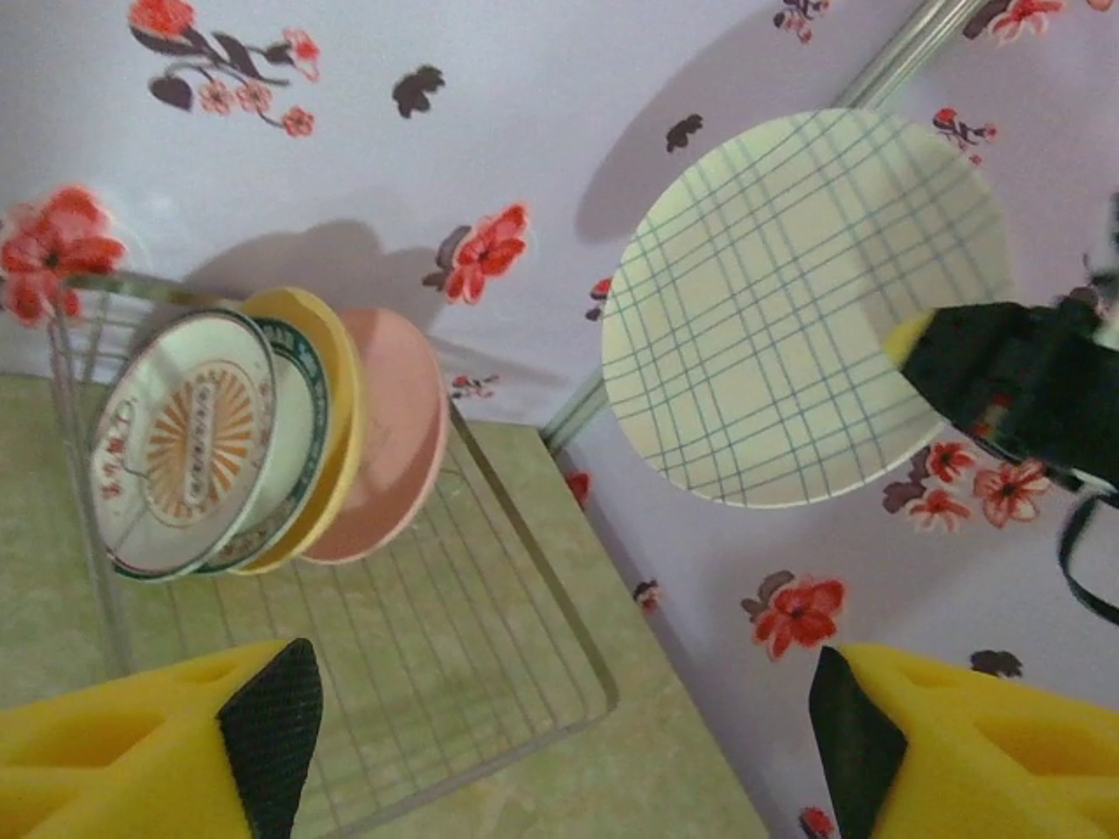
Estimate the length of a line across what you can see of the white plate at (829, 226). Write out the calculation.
True size ≈ 24.9 cm
Edge pixels: (702, 495), (896, 117)
Size in pixels = √((896 - 702)² + (495 - 117)²) = 425 px
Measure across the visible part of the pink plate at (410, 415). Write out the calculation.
True size ≈ 17.7 cm
Edge pixels: (365, 555), (403, 319)
Size in pixels = √((403 - 365)² + (555 - 319)²) = 239 px
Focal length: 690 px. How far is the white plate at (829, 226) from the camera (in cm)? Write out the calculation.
Distance = focal length · true size / size in pixels = 690 · 24.9 / 425 = 40.4 cm
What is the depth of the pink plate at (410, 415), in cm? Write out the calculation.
Distance = focal length · true size / size in pixels = 690 · 17.7 / 239 = 51.1 cm
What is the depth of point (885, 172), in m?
0.396
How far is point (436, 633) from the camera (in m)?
0.590
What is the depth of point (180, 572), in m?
0.404
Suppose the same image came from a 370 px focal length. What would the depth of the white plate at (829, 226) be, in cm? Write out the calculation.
Distance = focal length · true size / size in pixels = 370 · 24.9 / 425 = 21.7 cm
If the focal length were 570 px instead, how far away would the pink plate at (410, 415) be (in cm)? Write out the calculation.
Distance = focal length · true size / size in pixels = 570 · 17.7 / 239 = 42.2 cm
